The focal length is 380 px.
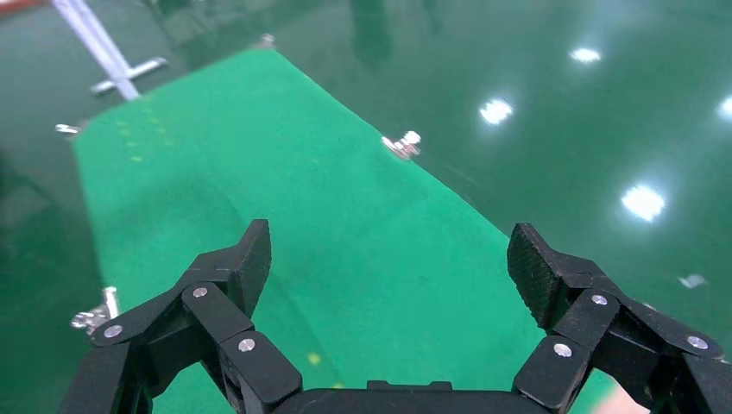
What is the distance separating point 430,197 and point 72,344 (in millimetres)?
653

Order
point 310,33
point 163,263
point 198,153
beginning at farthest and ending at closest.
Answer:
point 310,33, point 198,153, point 163,263

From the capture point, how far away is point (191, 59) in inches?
44.81

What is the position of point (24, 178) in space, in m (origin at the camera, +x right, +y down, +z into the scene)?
(-0.862, -0.083, 0.935)

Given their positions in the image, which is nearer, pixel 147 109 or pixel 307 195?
pixel 307 195

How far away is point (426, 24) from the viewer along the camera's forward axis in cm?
100.4

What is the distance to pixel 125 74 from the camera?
1.163 metres

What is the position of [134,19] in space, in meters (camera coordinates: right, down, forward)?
(-0.891, -0.731, 1.418)

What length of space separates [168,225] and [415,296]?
1.661 ft

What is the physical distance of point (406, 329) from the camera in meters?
0.533

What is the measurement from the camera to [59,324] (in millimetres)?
652

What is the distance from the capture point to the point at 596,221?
1.892 feet

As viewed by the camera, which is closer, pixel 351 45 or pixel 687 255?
pixel 687 255

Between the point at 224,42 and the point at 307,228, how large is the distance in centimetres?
81.5

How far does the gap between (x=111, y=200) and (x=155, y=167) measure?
11.4 centimetres

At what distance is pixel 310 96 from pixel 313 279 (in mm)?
495

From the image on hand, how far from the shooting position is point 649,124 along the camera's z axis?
0.665 metres

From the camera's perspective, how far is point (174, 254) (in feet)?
2.261

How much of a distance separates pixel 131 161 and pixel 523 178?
86.4cm

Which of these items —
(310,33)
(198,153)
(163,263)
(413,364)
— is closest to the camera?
(413,364)

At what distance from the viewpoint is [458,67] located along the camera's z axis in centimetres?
86.8

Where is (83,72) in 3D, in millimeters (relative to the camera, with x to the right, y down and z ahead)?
(-939, -456, 1226)

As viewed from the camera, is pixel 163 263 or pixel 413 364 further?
pixel 163 263
